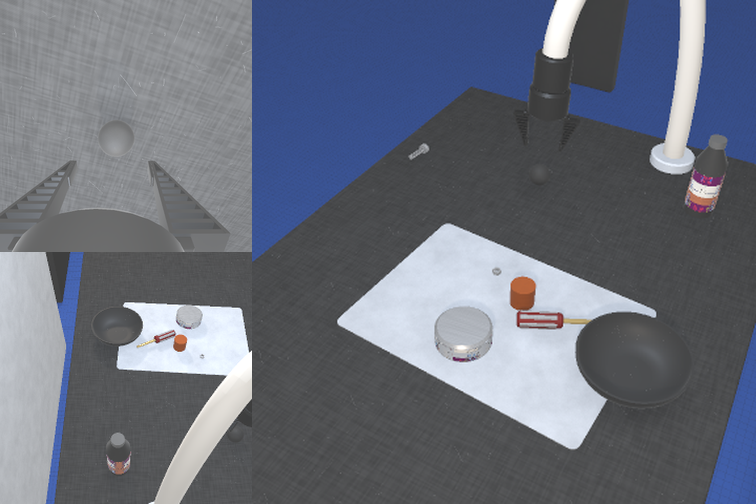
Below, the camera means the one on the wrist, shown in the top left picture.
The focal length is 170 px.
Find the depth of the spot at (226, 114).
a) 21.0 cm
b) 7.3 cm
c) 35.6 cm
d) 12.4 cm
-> a) 21.0 cm
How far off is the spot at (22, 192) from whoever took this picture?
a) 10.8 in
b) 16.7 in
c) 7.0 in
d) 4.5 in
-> a) 10.8 in
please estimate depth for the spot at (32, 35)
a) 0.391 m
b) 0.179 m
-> b) 0.179 m
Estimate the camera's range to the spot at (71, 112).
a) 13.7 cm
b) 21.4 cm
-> b) 21.4 cm
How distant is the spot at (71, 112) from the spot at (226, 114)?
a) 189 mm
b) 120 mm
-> a) 189 mm
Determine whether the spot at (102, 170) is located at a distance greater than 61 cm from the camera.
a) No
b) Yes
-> a) No
